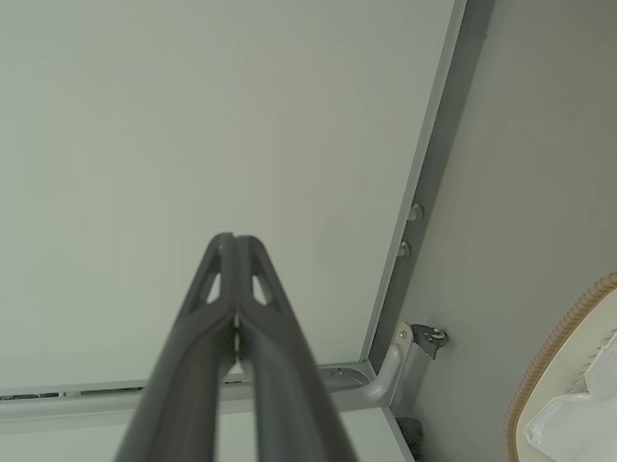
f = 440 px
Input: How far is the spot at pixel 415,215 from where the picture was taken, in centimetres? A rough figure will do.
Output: Somewhere near 92 centimetres.
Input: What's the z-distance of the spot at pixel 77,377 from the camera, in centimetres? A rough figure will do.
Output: 89 centimetres from the camera.
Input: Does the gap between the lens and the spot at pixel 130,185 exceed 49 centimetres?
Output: yes
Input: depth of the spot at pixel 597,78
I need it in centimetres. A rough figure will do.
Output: 57 centimetres.
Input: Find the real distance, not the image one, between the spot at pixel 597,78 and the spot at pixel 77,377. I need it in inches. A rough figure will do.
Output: 40 inches
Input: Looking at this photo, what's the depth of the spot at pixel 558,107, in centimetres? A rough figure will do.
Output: It's roughly 62 centimetres from the lens.
